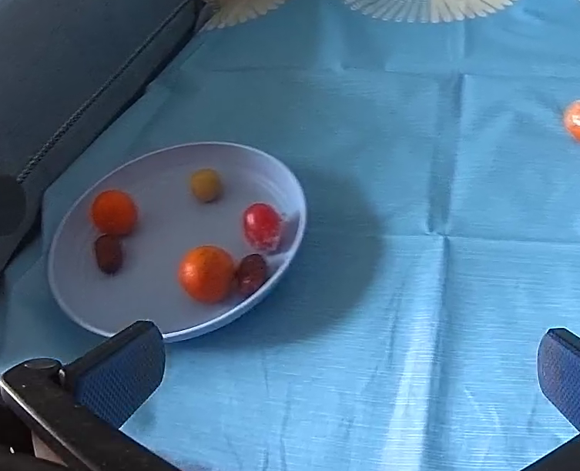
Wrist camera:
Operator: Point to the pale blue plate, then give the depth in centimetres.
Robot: (81, 287), 40.4cm
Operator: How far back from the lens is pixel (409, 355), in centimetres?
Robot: 33.7cm
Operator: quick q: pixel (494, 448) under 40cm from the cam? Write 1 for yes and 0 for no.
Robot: 1
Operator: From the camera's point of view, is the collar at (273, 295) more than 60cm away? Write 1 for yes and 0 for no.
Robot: no collar in view
